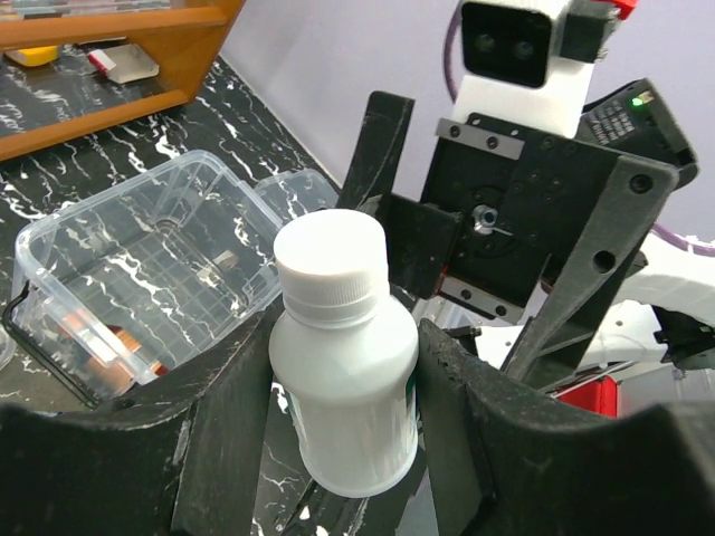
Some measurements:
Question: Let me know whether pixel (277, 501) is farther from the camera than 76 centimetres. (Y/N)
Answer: N

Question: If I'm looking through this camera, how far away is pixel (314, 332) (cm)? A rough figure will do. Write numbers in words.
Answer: eleven centimetres

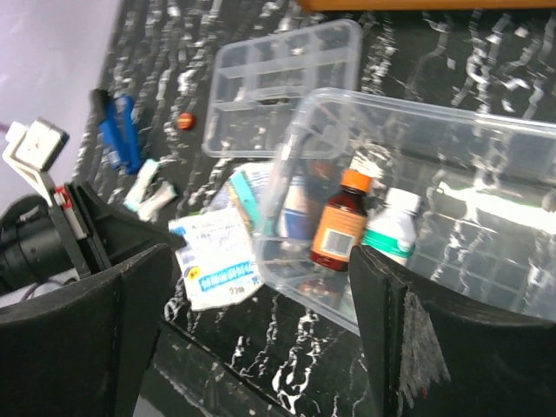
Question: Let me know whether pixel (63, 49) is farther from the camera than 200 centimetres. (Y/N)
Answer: N

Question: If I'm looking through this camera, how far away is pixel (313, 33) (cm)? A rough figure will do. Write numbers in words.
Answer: forty centimetres

